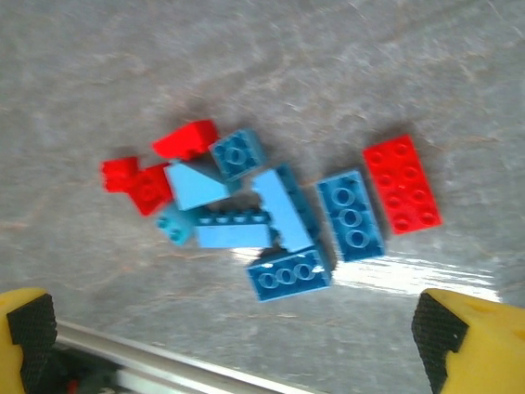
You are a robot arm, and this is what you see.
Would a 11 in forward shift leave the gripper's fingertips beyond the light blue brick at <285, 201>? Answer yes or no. yes
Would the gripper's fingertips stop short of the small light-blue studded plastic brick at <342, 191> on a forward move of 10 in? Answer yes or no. no
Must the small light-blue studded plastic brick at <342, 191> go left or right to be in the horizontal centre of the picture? left
